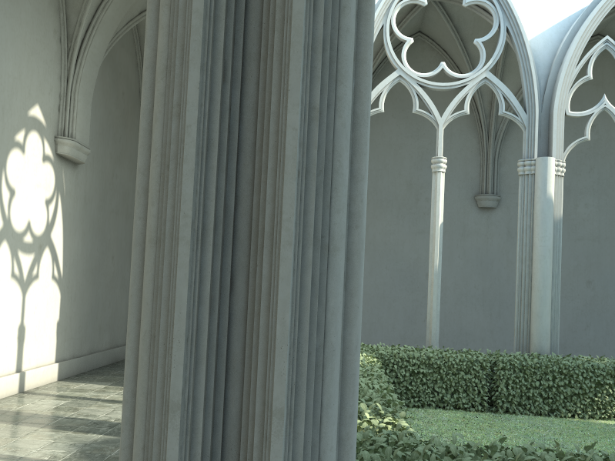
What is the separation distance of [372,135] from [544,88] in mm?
4812

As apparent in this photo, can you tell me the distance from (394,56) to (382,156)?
4310 millimetres

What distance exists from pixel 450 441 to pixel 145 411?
18.9ft

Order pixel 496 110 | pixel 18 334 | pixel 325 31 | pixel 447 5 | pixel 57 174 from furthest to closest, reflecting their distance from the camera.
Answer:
pixel 496 110
pixel 447 5
pixel 57 174
pixel 18 334
pixel 325 31

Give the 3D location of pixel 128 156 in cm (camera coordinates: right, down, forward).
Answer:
(-395, -163, 1501)

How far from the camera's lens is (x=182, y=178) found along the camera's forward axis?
2.77 metres

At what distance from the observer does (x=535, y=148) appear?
11341 mm

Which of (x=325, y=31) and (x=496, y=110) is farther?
(x=496, y=110)

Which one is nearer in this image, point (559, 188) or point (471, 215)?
point (559, 188)

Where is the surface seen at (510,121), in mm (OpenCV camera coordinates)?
(4590, -2450, 15724)

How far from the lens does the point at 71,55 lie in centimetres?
1132

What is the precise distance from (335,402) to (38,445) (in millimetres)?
5207

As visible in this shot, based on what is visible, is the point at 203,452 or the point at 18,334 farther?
the point at 18,334

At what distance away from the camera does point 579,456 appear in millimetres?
3901

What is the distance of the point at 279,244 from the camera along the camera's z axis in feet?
8.95

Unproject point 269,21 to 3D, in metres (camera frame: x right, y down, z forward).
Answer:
(-0.16, -0.88, 2.91)

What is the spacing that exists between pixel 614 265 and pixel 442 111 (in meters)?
5.09

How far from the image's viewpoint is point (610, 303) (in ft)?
50.1

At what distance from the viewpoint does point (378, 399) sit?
504 centimetres

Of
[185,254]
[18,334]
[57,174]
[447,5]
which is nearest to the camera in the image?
[185,254]

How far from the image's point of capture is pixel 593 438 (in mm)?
8624

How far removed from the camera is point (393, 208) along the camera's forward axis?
15675 mm

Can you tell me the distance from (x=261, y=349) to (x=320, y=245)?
1.64 ft
